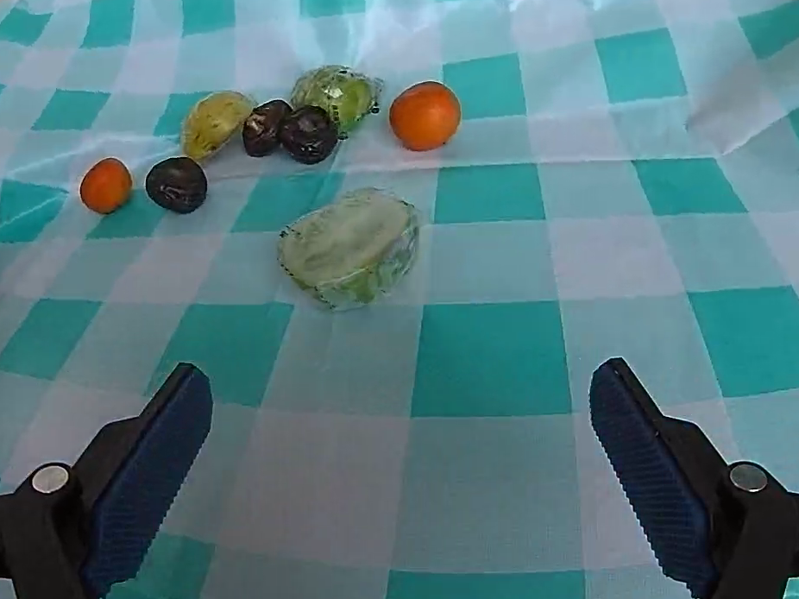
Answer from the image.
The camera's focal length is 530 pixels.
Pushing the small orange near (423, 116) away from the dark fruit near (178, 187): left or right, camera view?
right
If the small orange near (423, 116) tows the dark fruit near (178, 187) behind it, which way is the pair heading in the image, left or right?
right
